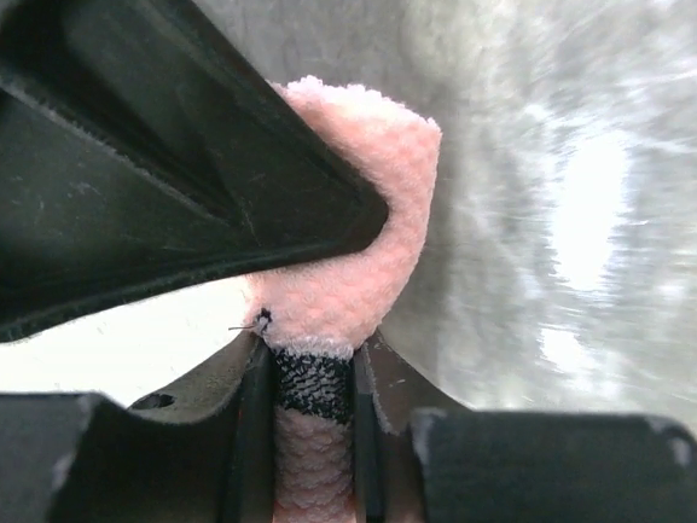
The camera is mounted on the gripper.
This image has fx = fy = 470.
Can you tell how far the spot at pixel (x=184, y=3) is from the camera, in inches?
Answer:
About 2.6 in.
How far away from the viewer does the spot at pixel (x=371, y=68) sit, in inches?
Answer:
About 5.6 in.
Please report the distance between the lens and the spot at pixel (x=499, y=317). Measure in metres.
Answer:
About 0.157 m.
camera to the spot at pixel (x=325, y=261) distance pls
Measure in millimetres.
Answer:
About 106 mm.
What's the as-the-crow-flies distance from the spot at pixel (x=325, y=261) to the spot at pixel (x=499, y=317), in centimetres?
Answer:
About 7.7 cm.
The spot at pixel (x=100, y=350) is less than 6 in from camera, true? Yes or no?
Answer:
No.
